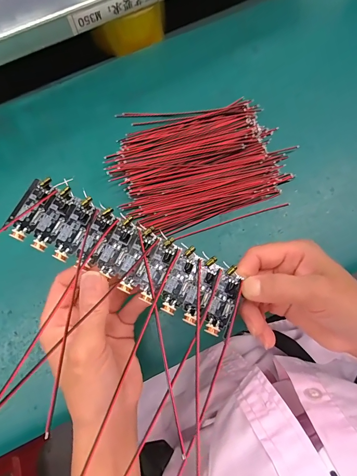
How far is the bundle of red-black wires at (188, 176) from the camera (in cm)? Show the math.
Edge pixels: (105, 171), (295, 148)
True size ≈ 18.9 cm
Apparent size = sqrt((295 - 105)^2 + (171 - 148)^2) = 191 px
Focal length ≈ 300 px
Distance = focal length * true size / apparent size = 300 * 18.9 / 191 = 29.7 cm
